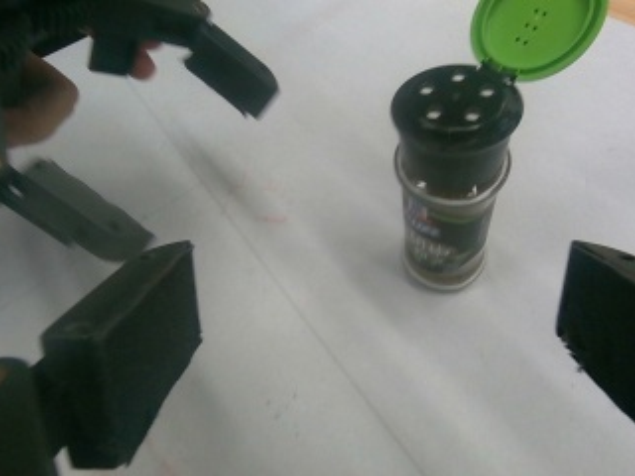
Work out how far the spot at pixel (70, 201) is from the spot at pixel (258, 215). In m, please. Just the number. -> 0.13
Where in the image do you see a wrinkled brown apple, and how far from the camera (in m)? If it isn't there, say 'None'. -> None
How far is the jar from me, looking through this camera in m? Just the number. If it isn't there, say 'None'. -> 0.15
